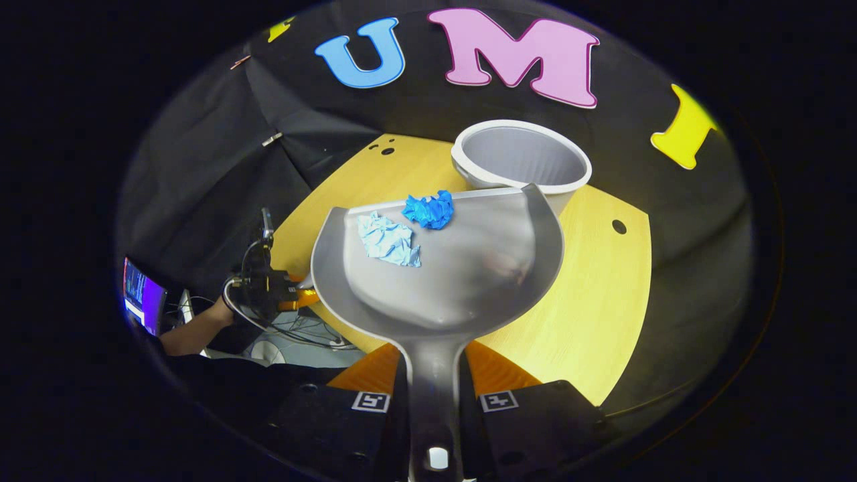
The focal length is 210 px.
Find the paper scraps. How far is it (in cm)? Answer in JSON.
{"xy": [428, 209], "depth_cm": 19.0}
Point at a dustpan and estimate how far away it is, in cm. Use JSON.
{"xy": [442, 281], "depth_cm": 17.4}
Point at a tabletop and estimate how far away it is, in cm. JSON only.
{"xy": [603, 281], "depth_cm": 33.8}
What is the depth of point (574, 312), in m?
0.325
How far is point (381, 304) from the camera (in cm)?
16.7
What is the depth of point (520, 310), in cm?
12.5
